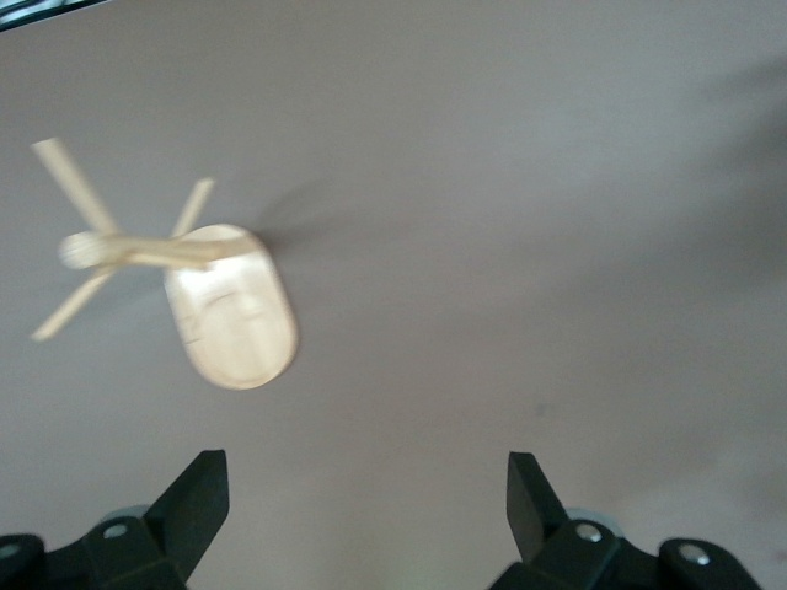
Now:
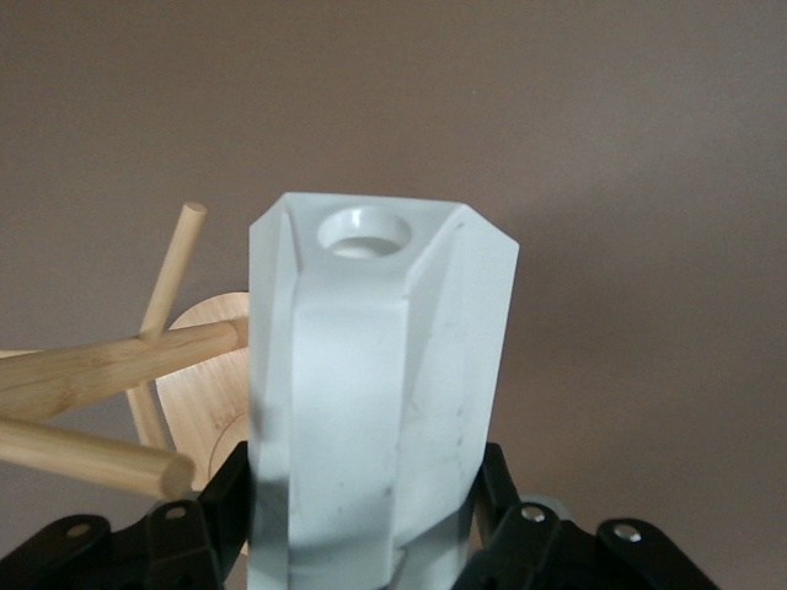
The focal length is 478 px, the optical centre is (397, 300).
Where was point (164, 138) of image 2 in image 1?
[179, 125]
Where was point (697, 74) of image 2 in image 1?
[513, 118]
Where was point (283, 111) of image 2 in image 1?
[255, 115]
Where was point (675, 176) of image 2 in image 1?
[493, 180]
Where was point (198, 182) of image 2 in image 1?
[199, 155]
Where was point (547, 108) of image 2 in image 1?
[419, 130]
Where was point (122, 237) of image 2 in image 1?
[149, 185]
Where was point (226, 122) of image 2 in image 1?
[219, 119]
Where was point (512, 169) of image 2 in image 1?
[394, 166]
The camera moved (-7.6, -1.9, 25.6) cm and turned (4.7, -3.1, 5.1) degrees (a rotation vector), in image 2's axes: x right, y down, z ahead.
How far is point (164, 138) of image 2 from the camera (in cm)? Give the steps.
Match in image 1: (179, 125)
Lens distortion: small
With the camera's turn undone = (179, 125) rotated by (-4.7, 3.1, -5.1) degrees = (202, 189)
Disparity in y = 189 - 138 = 51 px
Pixels from centre = 189 - 300 = -111 px
Depth = (focal length · move down - pixels from centre · move ahead) / disparity = (478 · (-1.9) - (-111) · 25.6) / 51 = (-908.2 - (-2841.6)) / 51 = 1933.4 / 51 = 37.9 cm
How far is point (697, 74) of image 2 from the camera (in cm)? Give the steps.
Match in image 1: (513, 118)
Lens distortion: small
With the camera's turn undone = (513, 118) rotated by (-4.7, 3.1, -5.1) degrees = (522, 149)
Disparity in x = 522 - 697 = -175 px
Pixels from centre = 522 - 397 = 125 px
Depth = (focal length · move right - pixels from centre · move ahead) / disparity = (478 · (-7.6) - 125 · 25.6) / (-175) = (-3632.8 - 3200) / (-175) = -6832.8 / (-175) = 39.0 cm
